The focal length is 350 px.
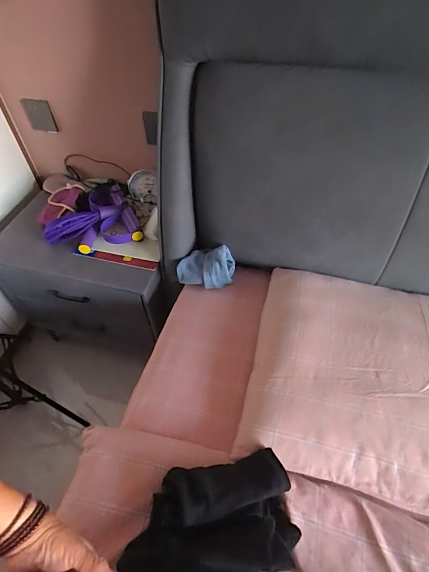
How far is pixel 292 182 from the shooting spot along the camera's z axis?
716mm

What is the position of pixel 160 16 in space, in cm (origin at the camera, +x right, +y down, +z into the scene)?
(-9.4, -46.6, 60.6)

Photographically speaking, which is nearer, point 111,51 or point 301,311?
point 301,311

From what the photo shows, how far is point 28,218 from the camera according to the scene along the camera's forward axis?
108.6cm

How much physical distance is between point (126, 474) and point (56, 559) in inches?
8.26

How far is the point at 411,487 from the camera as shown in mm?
558

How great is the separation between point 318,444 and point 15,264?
88.8 centimetres

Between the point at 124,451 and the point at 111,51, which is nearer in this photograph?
the point at 124,451

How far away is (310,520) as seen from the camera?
0.55 metres

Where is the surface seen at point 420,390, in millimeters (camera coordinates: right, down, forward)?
(361, 182, 611)

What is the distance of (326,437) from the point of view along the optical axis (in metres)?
0.58

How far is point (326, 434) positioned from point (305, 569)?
0.616 ft

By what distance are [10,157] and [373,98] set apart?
1.30m

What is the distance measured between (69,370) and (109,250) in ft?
2.02

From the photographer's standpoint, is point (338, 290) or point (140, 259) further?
point (140, 259)

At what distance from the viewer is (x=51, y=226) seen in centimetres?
99.2

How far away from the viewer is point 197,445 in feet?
2.06

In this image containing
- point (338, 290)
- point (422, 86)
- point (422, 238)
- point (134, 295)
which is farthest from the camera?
point (134, 295)

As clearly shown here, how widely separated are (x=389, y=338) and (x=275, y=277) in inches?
10.93

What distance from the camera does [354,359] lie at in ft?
2.15

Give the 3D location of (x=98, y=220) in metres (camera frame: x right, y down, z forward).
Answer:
(-0.340, -0.191, 1.029)

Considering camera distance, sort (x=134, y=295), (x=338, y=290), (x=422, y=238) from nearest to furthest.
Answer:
(x=422, y=238) → (x=338, y=290) → (x=134, y=295)

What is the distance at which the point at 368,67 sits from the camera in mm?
552
